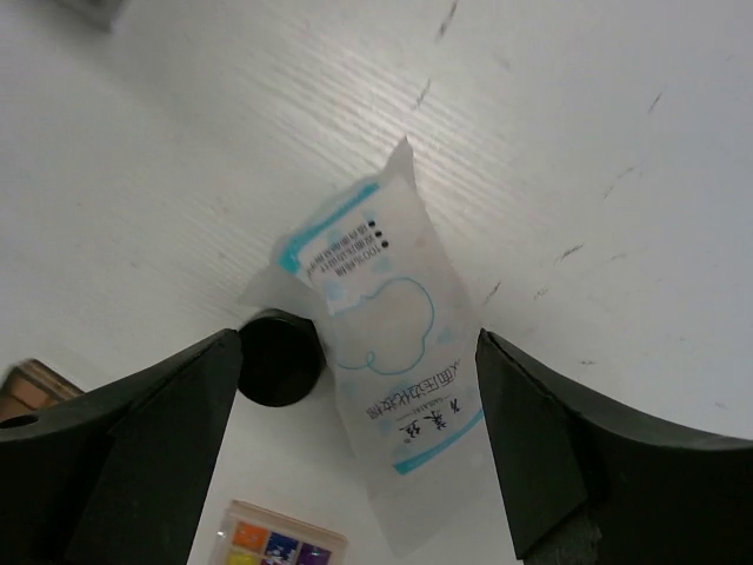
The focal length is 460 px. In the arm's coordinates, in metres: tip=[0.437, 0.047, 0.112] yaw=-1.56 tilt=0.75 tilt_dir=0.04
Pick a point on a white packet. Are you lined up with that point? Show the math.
White packet: pixel (388, 353)
Going straight down, the gripper lands at: (364, 315)
Gap right in the image ≈ 0.010 m
Gap up in the image ≈ -0.016 m
Image right, in the arm's axes = (cos(yaw), sin(yaw)) = (cos(-1.56), sin(-1.56)) = (0.011, -1.000)
Image up, in the arm's axes = (-sin(yaw), cos(yaw)) = (1.000, 0.011)
Move = gap right * image right + gap up * image up = 0.010 * (0.011, -1.000) + (-0.016) * (1.000, 0.011) = (-0.016, -0.010) m
Goal = tip + move = (0.437, 0.047) + (-0.016, -0.010) = (0.421, 0.037) m
Length of the move = sqrt((-0.016)^2 + (-0.010)^2) = 0.019 m
Lined up (within 0.02 m)? 0.019 < 0.02, so yes
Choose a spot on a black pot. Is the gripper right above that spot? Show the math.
Black pot: pixel (277, 353)
Going straight down, the gripper lands at: (364, 315)
Gap right in the image ≈ -0.042 m
Gap up in the image ≈ -0.023 m
Image right, in the arm's axes = (cos(yaw), sin(yaw)) = (cos(-1.56), sin(-1.56)) = (0.011, -1.000)
Image up, in the arm's axes = (-sin(yaw), cos(yaw)) = (1.000, 0.011)
Move = gap right * image right + gap up * image up = -0.042 * (0.011, -1.000) + (-0.023) * (1.000, 0.011) = (-0.023, 0.042) m
Goal = tip + move = (0.437, 0.047) + (-0.023, 0.042) = (0.414, 0.089) m
Length of the move = sqrt((-0.023)^2 + 0.042^2) = 0.048 m
Lined up (within 0.02 m)? 0.048 >= 0.02, so no
